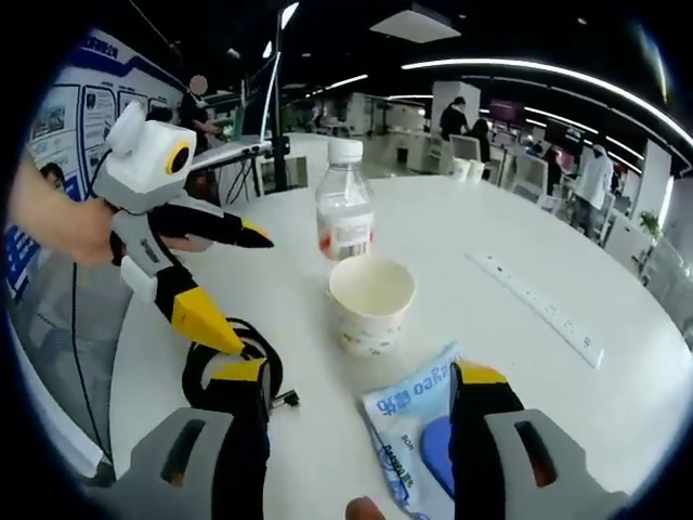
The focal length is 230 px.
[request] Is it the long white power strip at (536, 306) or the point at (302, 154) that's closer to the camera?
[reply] the long white power strip at (536, 306)
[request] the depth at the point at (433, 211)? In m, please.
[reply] 0.506 metres
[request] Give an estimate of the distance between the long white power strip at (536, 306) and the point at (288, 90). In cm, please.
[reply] 591.5 centimetres
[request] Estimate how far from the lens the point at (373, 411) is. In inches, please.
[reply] 6.0 inches
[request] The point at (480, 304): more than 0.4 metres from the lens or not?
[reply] no
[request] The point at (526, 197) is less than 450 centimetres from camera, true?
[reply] yes
